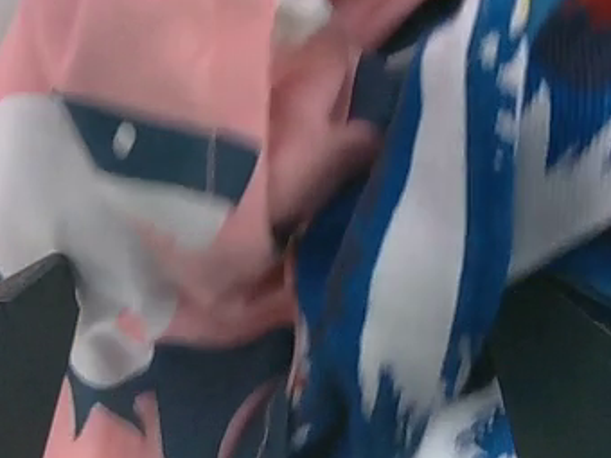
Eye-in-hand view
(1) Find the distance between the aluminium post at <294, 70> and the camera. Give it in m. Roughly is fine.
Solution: I can't find the aluminium post in this picture.
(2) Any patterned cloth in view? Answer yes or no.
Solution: Yes
